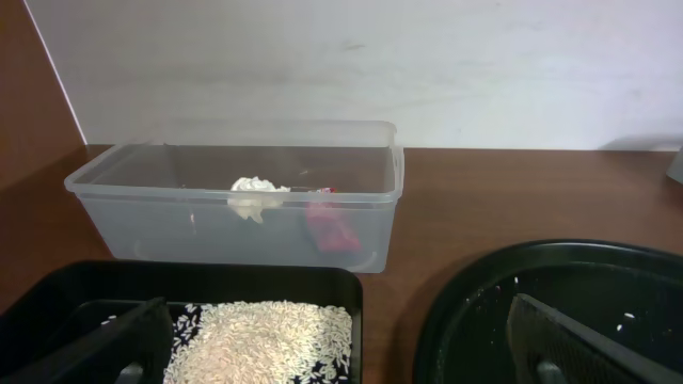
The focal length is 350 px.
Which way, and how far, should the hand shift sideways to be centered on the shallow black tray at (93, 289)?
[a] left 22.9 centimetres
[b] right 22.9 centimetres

a

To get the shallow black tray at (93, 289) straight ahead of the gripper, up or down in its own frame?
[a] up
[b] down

b

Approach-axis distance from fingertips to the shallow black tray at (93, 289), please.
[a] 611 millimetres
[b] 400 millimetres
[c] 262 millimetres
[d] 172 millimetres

d

